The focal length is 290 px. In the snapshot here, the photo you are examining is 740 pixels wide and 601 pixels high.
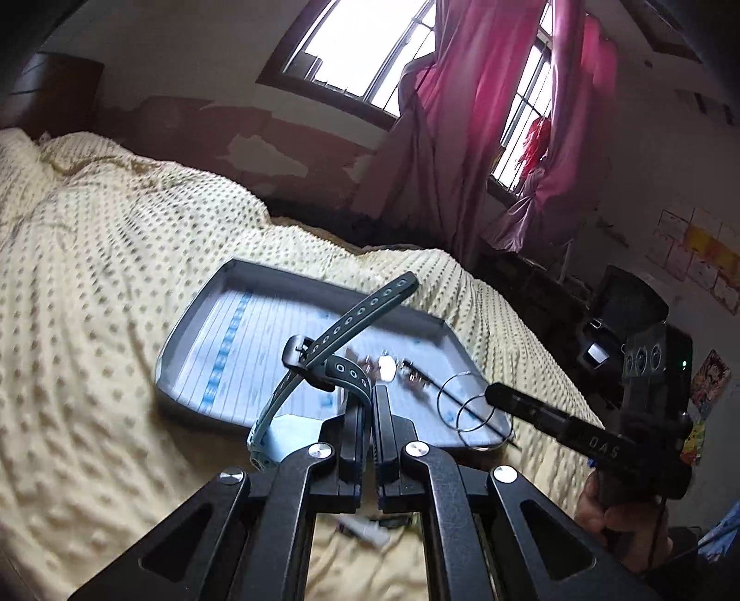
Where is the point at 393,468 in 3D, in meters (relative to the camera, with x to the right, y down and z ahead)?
(0.008, 0.041, 0.073)

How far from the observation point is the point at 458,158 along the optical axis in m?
1.062

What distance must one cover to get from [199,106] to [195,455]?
1.326 meters

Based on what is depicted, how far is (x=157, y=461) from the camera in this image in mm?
130

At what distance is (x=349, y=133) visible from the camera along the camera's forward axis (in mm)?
1035

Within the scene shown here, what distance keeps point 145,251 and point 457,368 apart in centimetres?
45.1

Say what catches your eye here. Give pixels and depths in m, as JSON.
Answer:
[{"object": "teal watch", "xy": [365, 315], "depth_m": 0.102}, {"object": "grey tray", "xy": [194, 315], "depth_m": 0.248}]

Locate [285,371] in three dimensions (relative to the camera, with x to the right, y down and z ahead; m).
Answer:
(-0.078, 0.048, 0.265)

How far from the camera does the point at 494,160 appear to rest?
1068 millimetres

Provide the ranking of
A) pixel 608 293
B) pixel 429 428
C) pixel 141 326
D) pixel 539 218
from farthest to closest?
1. pixel 539 218
2. pixel 608 293
3. pixel 429 428
4. pixel 141 326

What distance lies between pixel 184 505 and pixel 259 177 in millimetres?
1270

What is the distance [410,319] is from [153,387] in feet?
1.184

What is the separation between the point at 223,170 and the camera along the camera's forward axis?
38.81 inches

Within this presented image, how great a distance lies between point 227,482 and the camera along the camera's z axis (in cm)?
6.1

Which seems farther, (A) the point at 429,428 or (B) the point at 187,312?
(A) the point at 429,428

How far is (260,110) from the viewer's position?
0.886 meters

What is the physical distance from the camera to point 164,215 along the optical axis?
34.6 centimetres

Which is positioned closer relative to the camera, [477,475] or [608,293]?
[477,475]
